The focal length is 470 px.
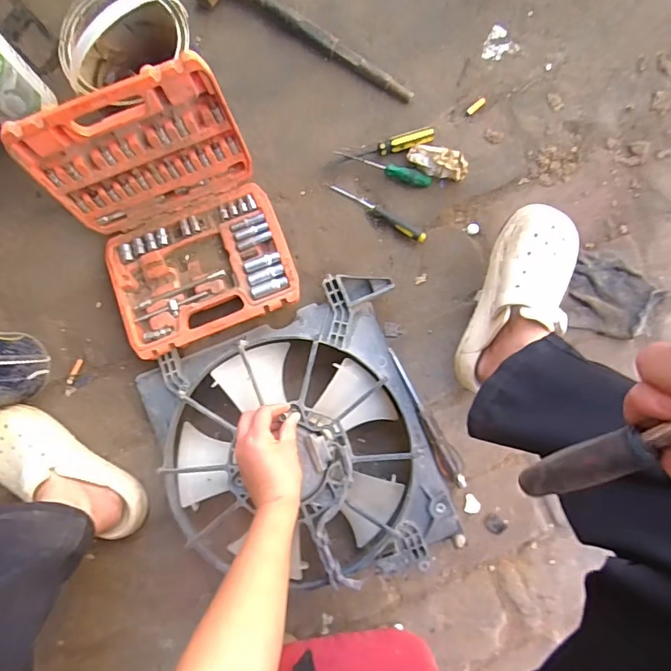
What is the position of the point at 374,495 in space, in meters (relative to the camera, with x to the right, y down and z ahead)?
(0.052, 0.213, 0.630)

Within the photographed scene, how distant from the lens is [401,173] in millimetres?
693

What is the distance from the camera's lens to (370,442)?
69.4 centimetres

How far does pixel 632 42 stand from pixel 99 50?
775 mm

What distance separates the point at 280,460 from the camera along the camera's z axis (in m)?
0.531

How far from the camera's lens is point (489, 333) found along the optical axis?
61.2cm

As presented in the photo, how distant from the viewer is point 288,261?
660 mm

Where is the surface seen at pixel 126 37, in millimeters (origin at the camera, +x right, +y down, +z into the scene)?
(-289, -412, 654)

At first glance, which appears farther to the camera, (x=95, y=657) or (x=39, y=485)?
(x=95, y=657)

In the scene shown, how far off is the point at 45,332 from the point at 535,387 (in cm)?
68.0

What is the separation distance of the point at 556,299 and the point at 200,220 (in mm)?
499

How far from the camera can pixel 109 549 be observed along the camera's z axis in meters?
0.698

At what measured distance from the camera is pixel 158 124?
57.4cm

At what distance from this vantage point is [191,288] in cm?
67.4

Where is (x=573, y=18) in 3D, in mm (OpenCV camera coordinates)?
(358, -477, 714)

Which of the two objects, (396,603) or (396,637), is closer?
(396,637)

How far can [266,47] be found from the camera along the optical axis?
2.372 feet

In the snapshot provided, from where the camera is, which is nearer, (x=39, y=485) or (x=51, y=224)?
(x=39, y=485)

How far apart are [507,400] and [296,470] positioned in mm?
243

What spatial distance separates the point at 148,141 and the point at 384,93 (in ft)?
1.150

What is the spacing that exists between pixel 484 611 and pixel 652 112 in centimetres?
78.1
